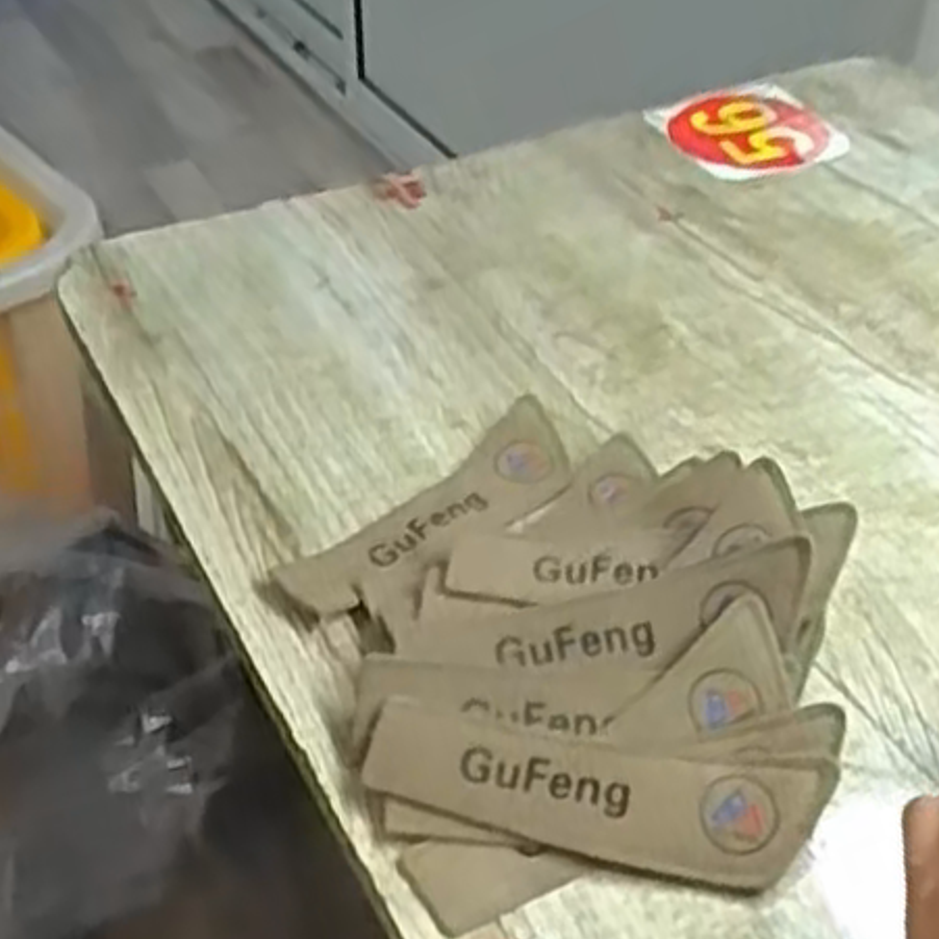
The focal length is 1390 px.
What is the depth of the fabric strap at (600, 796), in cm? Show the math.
Opposite edges: (362, 766), (814, 829)
True span ≈ 15.3 cm
Span in pixels = sqrt((814 - 362)^2 + (829 - 766)^2) = 456 px
Depth = focal length * true span / span in pixels = 1390 * 15.3 / 456 = 46.6 cm
